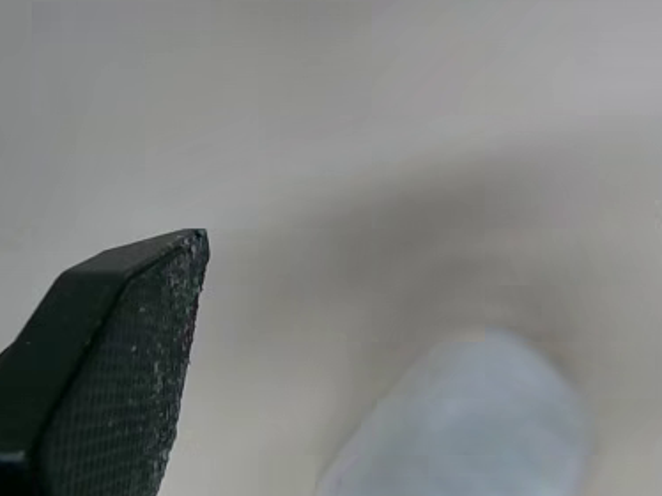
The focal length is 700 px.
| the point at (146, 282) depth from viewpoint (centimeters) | 8.0 |
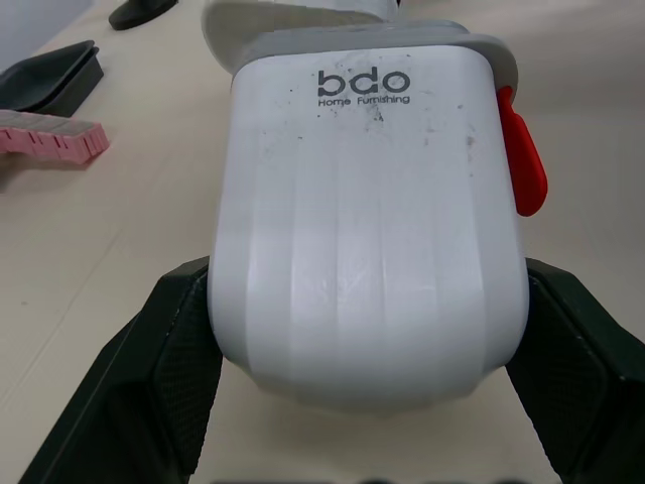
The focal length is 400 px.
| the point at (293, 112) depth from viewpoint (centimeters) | 8.3 |
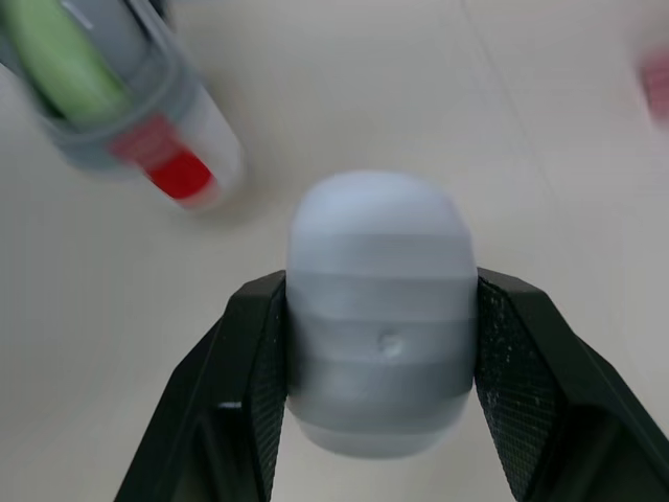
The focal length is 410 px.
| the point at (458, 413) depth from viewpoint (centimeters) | 8.4 |
